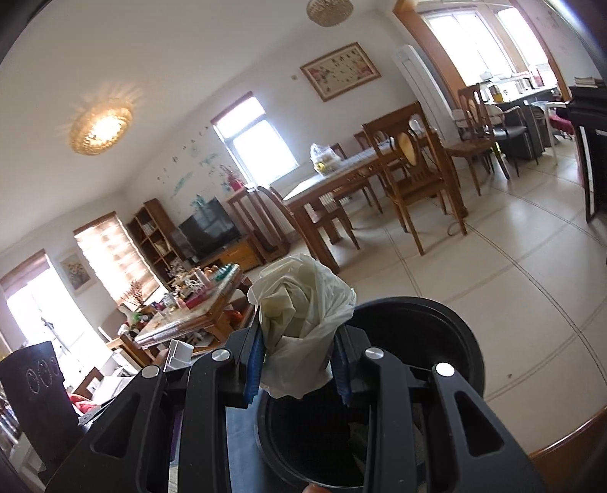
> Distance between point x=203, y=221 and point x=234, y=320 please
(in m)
2.13 metres
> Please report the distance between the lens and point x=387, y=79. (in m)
2.58 metres
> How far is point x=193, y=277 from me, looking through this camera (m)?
2.29 metres
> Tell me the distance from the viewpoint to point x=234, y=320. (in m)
2.02 metres
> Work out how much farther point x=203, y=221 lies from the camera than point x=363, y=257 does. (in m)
1.51 metres
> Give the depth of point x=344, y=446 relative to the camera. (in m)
0.29 metres
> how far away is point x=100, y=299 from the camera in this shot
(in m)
2.73 metres
